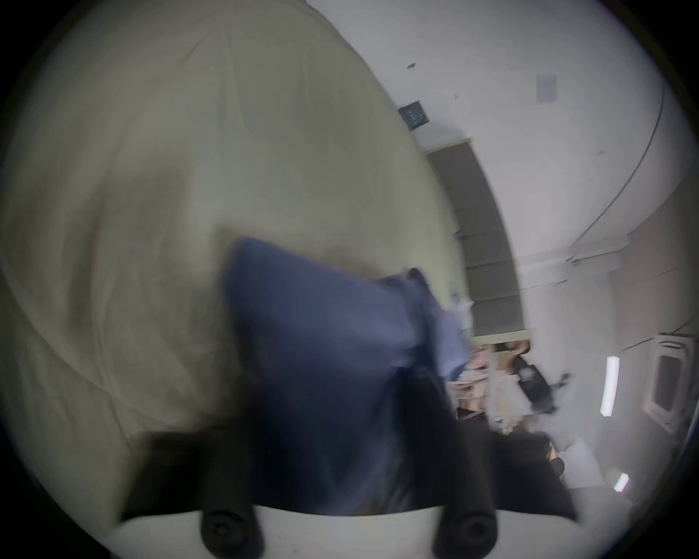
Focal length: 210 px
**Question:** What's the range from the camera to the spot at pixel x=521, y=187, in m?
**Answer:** About 0.726 m

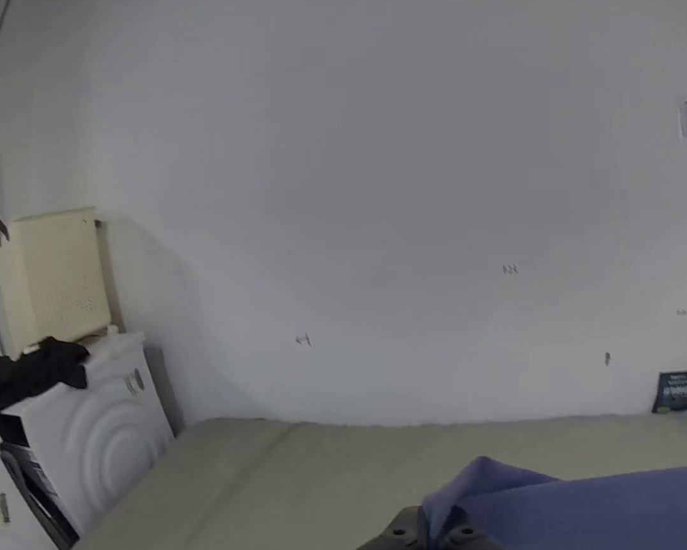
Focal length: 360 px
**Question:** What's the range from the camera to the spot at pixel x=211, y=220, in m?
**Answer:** About 1.184 m

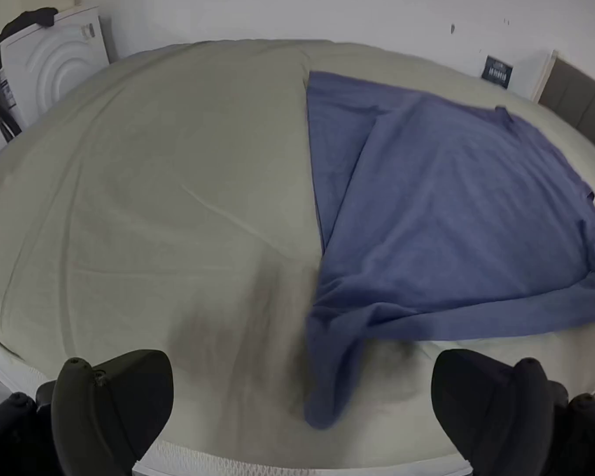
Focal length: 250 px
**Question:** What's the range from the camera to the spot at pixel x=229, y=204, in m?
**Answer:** About 0.220 m

